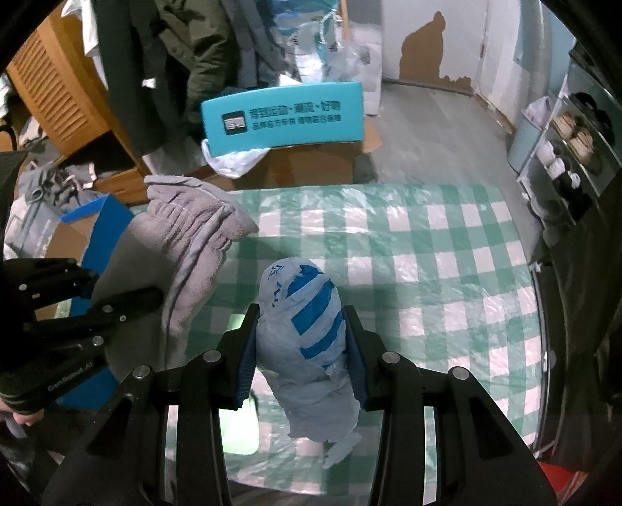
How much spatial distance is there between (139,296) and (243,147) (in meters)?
0.44

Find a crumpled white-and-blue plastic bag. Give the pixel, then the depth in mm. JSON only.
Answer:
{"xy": [307, 331], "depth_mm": 84}

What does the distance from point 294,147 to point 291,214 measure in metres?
0.25

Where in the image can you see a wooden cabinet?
(55, 89)

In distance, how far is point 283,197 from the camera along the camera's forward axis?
0.34 metres

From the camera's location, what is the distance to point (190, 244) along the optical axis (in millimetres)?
149

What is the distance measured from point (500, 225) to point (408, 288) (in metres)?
0.18

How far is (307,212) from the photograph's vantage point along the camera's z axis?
32.8cm

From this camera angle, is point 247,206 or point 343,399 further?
point 247,206

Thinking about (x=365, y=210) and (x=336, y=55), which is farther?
(x=336, y=55)

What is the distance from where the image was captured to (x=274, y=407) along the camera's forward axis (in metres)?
0.23

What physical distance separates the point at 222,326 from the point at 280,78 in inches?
18.68

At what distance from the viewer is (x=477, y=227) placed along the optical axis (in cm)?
27.6

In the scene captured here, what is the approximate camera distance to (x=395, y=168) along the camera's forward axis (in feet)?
2.74

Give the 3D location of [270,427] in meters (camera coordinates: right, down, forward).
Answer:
(-0.034, 0.194, 0.213)

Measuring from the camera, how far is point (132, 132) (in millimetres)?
473

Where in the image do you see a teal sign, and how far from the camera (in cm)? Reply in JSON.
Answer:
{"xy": [284, 116], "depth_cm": 43.6}

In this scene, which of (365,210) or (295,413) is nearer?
(295,413)

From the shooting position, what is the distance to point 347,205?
32.1cm

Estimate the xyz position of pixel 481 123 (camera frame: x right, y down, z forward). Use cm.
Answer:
(103.2, -73.7, 93.5)
